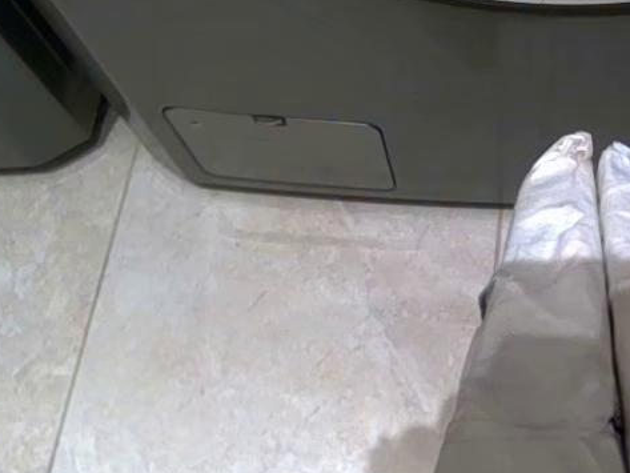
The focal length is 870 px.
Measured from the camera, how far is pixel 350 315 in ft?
2.502

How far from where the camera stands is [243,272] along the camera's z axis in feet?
2.618

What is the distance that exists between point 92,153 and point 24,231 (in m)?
0.088

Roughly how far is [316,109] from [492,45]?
15.5 cm

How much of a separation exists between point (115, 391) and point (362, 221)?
244mm

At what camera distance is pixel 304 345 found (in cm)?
76.2

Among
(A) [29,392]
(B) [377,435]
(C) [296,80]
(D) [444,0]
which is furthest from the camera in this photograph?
(A) [29,392]

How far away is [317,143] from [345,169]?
4.4 cm

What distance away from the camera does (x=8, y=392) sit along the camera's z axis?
801 mm

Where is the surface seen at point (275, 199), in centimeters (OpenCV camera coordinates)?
(-3.2, -3.3, 81.8)

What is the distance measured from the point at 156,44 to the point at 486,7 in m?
0.222

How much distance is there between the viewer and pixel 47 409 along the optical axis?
78.7 centimetres

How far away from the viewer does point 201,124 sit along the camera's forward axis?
702mm

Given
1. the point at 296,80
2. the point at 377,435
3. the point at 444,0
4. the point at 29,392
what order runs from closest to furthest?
the point at 444,0, the point at 296,80, the point at 377,435, the point at 29,392

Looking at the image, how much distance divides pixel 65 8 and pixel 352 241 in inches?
11.98

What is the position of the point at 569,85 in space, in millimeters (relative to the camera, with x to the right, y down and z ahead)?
(165, -99, 567)

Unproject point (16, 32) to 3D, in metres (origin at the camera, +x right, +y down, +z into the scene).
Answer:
(-0.209, -0.147, 0.705)

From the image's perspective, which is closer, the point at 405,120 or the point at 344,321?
the point at 405,120

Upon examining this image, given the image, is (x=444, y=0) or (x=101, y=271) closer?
(x=444, y=0)

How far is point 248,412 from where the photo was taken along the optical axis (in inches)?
29.52

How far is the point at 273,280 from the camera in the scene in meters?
0.789

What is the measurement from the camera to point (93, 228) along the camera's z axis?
0.841m

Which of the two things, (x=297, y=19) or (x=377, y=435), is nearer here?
(x=297, y=19)
